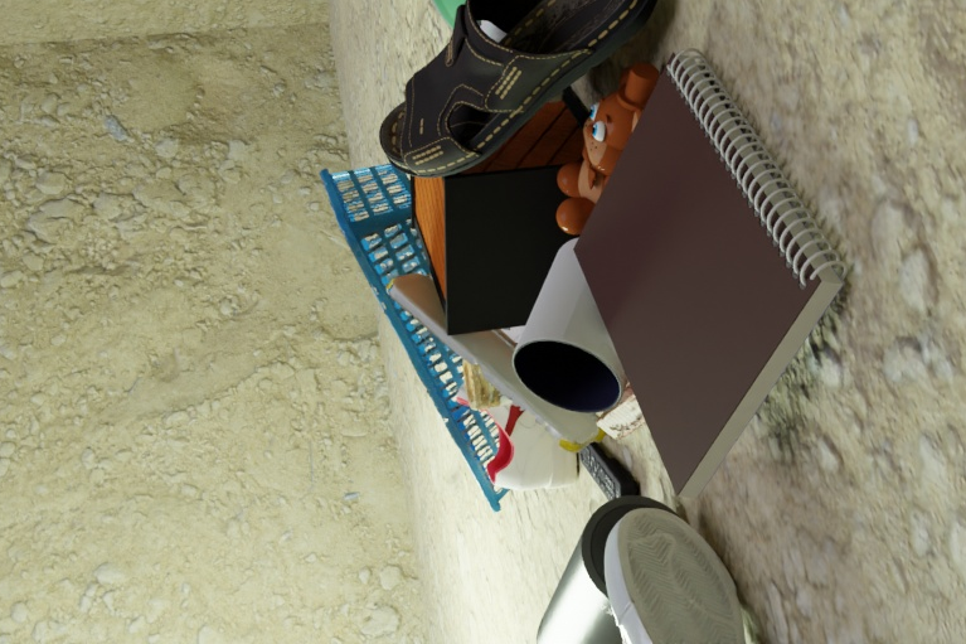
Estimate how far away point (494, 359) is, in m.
0.951
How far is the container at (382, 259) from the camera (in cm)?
126.3
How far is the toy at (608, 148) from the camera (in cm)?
80.4
